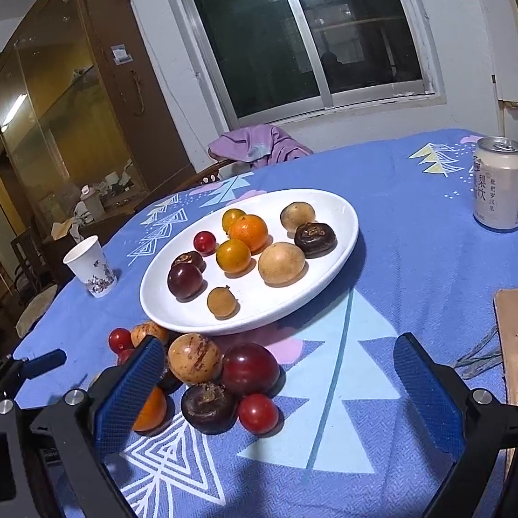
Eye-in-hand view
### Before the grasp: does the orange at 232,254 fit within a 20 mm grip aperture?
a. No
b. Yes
a

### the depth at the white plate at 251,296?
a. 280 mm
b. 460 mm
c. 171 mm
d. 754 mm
a

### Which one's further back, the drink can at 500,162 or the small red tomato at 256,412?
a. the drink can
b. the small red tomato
a

